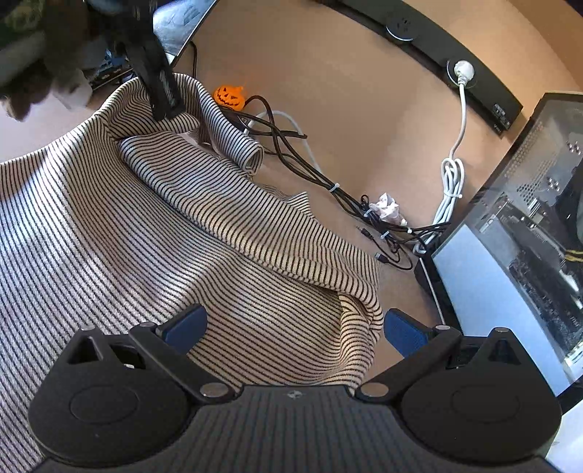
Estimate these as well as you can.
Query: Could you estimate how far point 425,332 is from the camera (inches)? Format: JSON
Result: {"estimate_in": 3.6}
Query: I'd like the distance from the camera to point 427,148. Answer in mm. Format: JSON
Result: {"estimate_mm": 412}
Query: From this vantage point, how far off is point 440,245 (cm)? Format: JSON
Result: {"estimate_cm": 40.8}
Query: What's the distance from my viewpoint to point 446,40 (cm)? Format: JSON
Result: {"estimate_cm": 29.3}
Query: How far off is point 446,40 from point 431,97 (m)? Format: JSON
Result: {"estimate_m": 0.111}
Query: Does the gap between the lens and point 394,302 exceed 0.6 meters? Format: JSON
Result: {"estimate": false}
